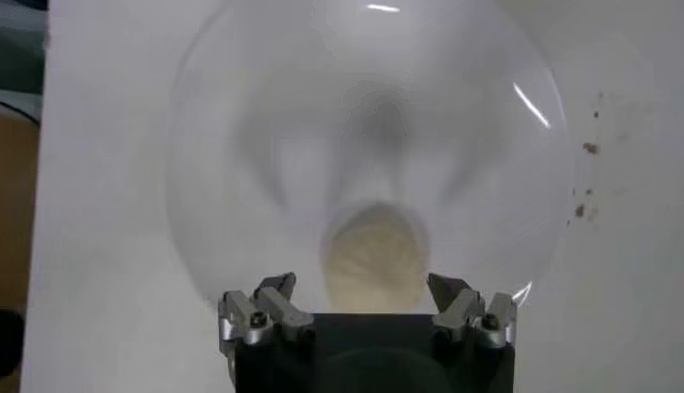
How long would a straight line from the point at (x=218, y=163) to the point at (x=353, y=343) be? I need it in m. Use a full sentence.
The straight-line distance between the point at (x=218, y=163) and the point at (x=353, y=343) is 0.180 m.
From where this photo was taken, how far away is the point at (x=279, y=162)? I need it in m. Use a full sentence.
Along the camera's viewing axis, the point at (x=279, y=162) is 0.277 m out.
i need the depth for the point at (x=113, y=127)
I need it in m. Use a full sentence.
The range from the camera to the point at (x=113, y=127) is 0.268 m.
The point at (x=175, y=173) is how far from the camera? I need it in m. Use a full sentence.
The camera sees the point at (x=175, y=173) at a depth of 0.257 m.
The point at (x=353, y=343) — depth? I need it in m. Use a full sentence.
The point at (x=353, y=343) is at a depth of 0.145 m.
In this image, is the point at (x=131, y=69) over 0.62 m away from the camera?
no
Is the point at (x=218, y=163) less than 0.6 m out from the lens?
yes
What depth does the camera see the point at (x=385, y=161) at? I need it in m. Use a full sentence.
The point at (x=385, y=161) appears at a camera distance of 0.286 m.
